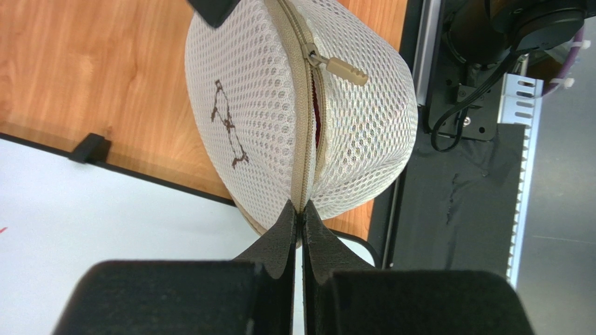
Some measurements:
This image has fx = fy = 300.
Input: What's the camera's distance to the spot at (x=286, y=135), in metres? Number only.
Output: 0.127
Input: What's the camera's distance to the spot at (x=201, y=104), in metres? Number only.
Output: 0.210
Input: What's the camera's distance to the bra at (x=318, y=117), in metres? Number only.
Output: 0.131
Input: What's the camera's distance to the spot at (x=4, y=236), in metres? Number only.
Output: 0.208
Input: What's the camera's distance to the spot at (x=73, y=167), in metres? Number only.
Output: 0.249
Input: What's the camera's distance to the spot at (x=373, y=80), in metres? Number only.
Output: 0.154
